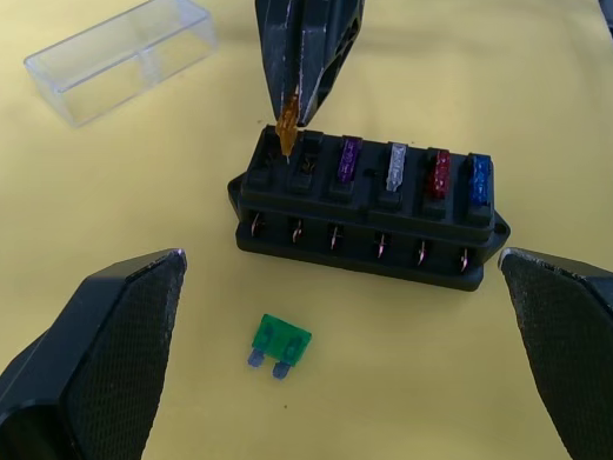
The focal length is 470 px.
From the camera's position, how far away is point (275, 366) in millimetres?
162

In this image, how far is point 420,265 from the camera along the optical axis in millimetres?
183

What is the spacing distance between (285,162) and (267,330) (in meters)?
0.06

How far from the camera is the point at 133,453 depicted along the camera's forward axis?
7.5 centimetres

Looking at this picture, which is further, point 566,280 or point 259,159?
point 259,159

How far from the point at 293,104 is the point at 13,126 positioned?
0.15 metres

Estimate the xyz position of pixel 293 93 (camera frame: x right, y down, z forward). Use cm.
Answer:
(-0.4, -4.7, 16.2)

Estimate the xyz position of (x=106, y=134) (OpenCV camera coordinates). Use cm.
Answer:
(-9.7, -4.6, 22.5)

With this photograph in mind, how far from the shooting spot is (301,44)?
5.92 inches

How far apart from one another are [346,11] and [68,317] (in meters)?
0.12

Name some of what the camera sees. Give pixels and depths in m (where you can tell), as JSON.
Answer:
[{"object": "clear rectangular plastic cover", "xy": [124, 55]}, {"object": "black rectangular plastic fuse box", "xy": [367, 215], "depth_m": 0.174}, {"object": "small green blade fuse", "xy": [279, 344], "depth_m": 0.165}]

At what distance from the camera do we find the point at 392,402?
15.5 centimetres

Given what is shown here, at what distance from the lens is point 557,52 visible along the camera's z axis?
0.27m

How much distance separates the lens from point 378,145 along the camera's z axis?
18.7cm

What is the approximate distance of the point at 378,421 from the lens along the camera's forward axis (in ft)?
0.50

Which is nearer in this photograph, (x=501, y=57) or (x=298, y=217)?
(x=298, y=217)

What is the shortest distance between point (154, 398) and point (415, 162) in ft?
0.44

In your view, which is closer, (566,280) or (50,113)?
(566,280)
